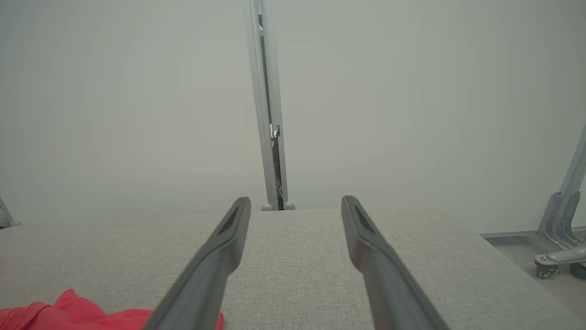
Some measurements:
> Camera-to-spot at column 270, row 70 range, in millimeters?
about 619 millimeters
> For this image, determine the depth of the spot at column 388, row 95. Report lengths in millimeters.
about 625 millimeters
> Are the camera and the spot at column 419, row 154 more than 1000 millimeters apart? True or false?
false
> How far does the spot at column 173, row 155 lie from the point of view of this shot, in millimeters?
about 695 millimeters
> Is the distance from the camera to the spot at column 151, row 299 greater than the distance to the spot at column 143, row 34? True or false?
false
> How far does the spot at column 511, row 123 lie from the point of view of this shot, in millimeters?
about 632 millimeters
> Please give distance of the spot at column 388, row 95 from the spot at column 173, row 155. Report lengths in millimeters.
about 656 millimeters
